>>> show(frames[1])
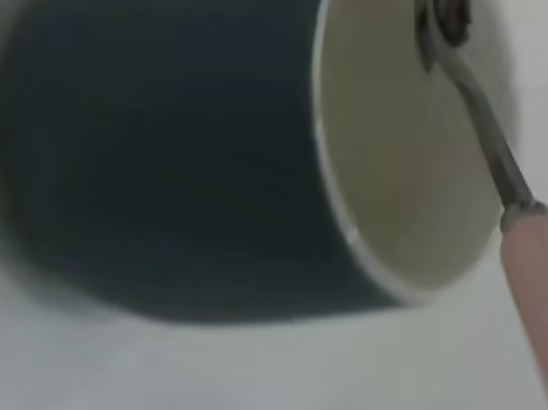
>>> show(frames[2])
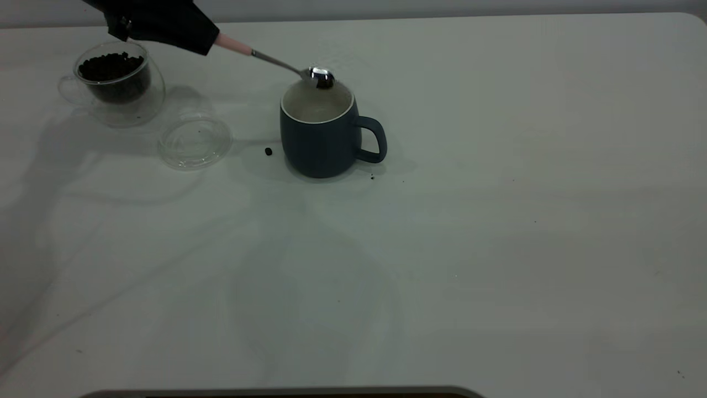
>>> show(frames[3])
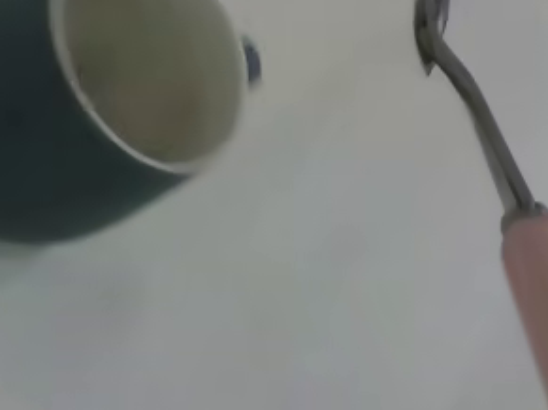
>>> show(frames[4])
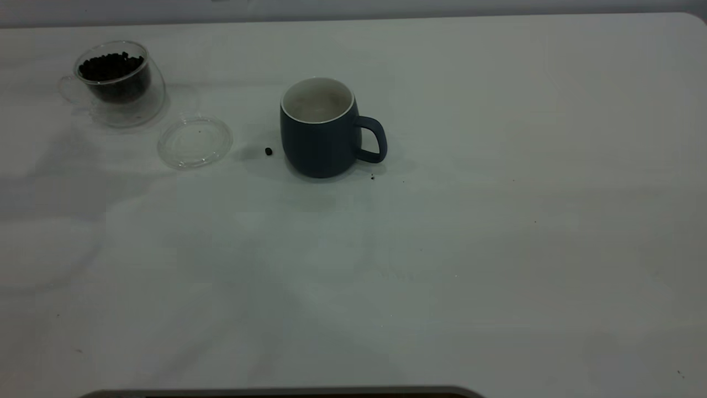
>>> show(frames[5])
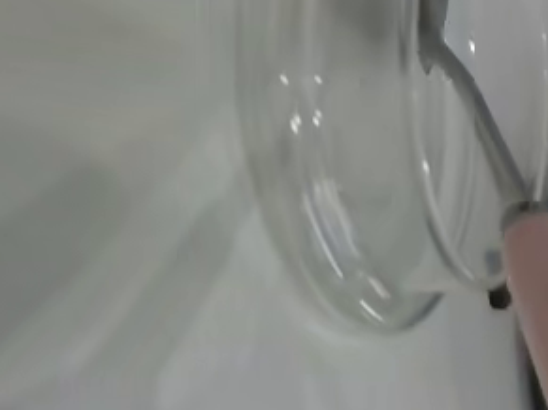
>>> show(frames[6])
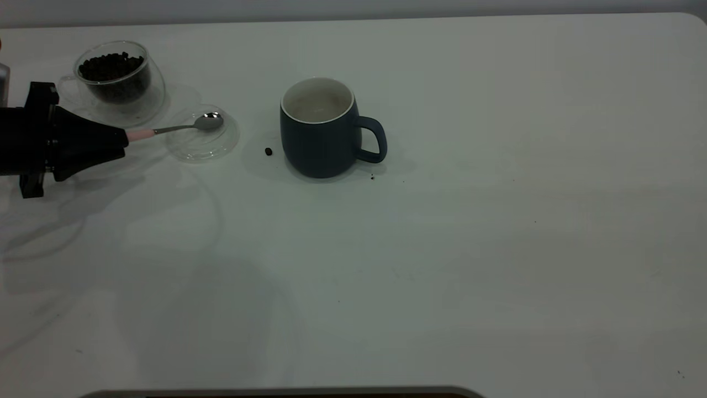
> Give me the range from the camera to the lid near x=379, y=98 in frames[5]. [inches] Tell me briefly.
9.2 inches.
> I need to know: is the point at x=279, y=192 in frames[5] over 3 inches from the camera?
Yes.
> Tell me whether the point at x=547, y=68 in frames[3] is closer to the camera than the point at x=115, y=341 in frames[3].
No.
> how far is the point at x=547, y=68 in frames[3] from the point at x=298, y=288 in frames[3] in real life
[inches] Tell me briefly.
Looks like 12.6 inches.
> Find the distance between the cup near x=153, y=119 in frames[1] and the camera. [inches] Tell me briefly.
9.1 inches, roughly.
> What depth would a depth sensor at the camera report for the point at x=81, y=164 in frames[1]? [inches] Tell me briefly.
Approximately 9.7 inches.
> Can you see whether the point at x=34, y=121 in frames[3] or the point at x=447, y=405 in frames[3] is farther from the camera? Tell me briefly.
The point at x=447, y=405 in frames[3] lies farther out.
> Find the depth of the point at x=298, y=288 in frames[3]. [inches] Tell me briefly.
Roughly 20.4 inches.
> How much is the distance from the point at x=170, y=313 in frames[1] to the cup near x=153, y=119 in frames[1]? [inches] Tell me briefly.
1.9 inches
